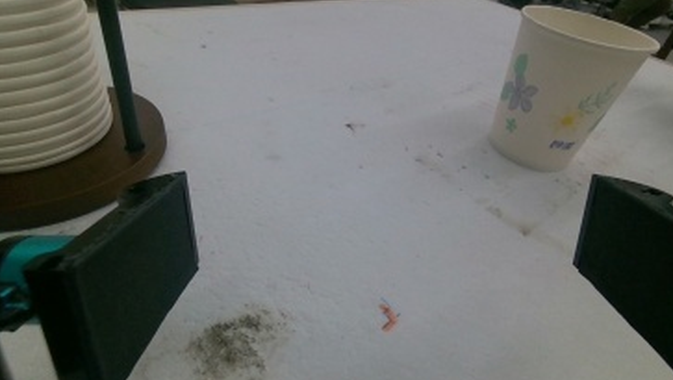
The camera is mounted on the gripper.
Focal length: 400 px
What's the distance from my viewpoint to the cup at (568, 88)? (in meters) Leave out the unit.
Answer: 0.204
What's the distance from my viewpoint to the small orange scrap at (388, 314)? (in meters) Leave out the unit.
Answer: 0.146
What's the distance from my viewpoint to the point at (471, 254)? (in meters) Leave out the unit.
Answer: 0.176
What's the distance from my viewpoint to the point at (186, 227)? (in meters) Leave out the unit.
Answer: 0.085
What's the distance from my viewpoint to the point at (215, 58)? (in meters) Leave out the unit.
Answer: 0.305
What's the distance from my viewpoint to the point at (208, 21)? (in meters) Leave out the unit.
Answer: 0.369
